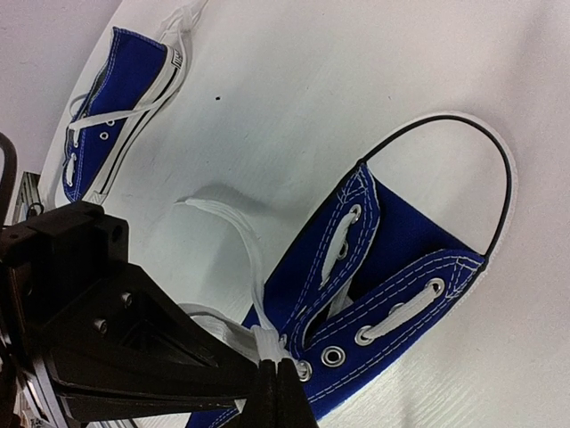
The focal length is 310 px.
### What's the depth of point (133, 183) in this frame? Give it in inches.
approximately 11.6 inches

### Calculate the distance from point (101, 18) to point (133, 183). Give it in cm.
approximately 38.6 centimetres

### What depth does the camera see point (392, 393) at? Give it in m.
approximately 0.151 metres

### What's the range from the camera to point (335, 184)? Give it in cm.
approximately 18.3 centimetres

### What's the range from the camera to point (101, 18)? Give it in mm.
approximately 416 millimetres

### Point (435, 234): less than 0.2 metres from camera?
yes

